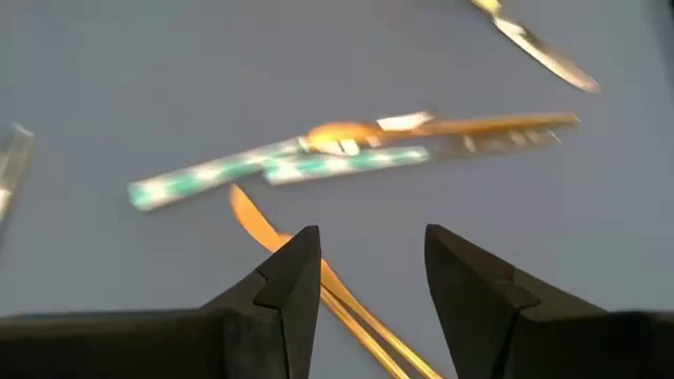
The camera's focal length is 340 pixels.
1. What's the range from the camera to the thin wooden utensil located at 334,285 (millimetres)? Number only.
243
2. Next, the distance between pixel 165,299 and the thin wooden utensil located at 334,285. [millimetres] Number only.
114
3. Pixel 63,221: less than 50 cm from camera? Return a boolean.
true
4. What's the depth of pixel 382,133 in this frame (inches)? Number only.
10.5
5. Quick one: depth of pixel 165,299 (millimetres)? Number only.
230
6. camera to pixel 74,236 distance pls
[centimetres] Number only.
23.0
